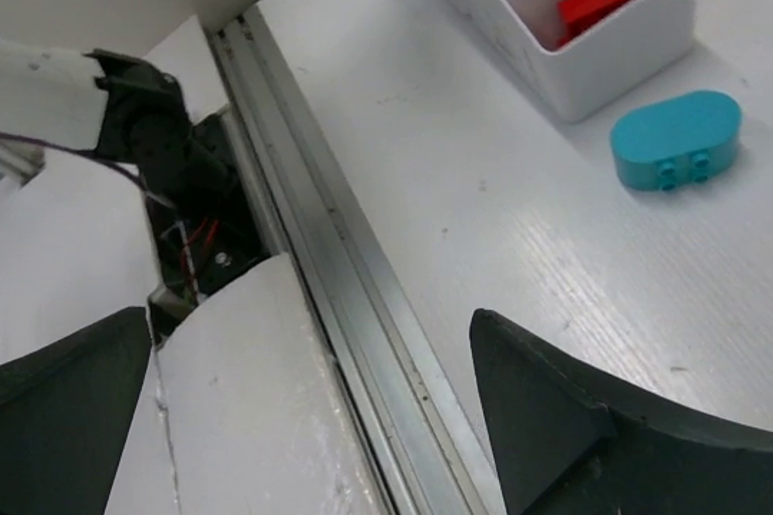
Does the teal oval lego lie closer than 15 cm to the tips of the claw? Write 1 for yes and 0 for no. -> 0
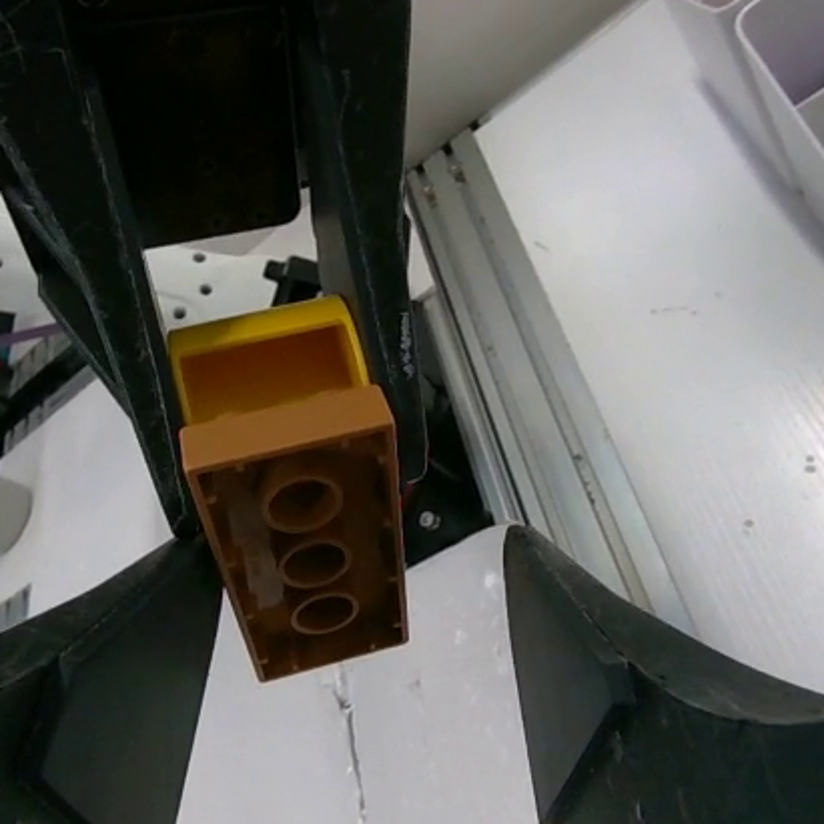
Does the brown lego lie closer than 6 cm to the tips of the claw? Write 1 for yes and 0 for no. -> 1
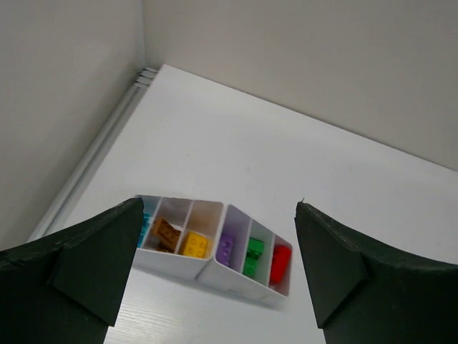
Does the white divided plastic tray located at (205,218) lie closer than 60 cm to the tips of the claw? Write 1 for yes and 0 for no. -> 1
